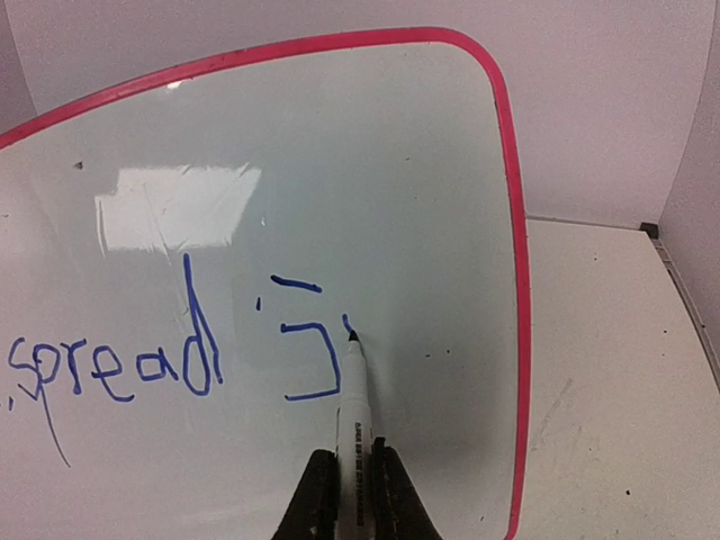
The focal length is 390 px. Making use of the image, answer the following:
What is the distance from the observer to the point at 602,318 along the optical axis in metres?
0.34

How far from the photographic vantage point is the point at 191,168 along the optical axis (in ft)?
0.40

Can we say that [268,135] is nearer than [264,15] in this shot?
Yes

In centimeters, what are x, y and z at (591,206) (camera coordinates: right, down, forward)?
(34.2, -9.3, 47.8)

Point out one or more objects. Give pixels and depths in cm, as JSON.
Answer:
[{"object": "marker", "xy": [354, 394], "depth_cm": 11.0}]

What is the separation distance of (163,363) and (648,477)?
1.116ft

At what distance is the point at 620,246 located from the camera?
0.42 metres

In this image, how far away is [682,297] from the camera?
0.34 metres

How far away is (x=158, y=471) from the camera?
0.14 metres

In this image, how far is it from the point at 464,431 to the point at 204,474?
114mm

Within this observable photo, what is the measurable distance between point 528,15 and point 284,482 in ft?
1.60

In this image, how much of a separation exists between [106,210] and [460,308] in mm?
137

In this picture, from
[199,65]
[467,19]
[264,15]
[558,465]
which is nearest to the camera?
[199,65]

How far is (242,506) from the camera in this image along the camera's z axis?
0.15 meters

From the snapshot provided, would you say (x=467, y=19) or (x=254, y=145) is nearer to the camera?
(x=254, y=145)

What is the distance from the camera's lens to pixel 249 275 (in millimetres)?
131

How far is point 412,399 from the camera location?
0.483ft

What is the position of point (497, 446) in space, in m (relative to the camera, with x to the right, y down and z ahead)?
(0.067, 0.080, 0.157)
